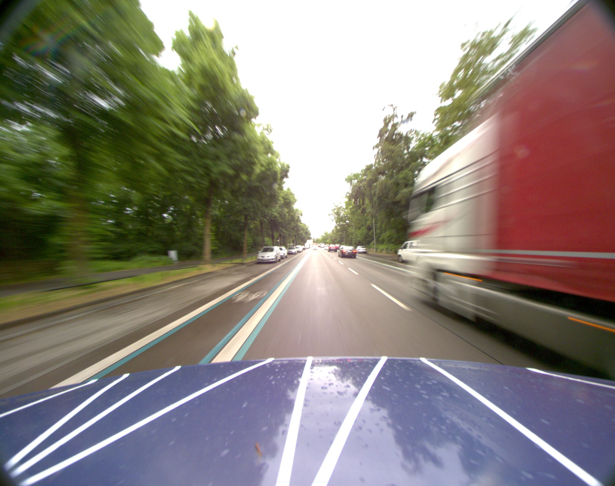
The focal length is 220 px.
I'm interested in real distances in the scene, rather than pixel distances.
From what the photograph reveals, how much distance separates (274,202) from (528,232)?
2004 cm

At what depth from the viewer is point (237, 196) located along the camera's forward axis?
20675 mm

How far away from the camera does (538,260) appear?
2696 millimetres

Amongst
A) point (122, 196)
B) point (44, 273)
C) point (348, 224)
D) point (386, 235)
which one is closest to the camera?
point (44, 273)

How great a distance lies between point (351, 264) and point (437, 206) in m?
12.5

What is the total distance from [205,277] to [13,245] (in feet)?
24.1

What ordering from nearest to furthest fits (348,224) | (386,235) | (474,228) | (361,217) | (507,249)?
(507,249) → (474,228) → (386,235) → (361,217) → (348,224)

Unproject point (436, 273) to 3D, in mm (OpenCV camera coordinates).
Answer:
(2838, 676, 4818)

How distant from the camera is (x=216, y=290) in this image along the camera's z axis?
8.66 metres

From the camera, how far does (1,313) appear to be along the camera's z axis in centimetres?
511

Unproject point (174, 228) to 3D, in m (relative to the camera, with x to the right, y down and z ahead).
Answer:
(-16.42, -1.80, 27.30)

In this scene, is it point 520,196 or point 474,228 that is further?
point 474,228

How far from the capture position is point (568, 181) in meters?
2.28

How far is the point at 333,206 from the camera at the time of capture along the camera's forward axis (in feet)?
247

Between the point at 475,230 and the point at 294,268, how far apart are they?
13.2 m

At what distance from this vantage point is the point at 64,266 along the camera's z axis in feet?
35.8

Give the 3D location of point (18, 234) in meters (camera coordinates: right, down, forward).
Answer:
(-12.66, -0.38, 9.80)

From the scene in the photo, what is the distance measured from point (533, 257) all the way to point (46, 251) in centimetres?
1816

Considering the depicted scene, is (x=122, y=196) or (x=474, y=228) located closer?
(x=474, y=228)

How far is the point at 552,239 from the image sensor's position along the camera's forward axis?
298 cm

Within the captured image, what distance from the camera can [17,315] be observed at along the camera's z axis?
498 centimetres

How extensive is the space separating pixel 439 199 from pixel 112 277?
1461 centimetres
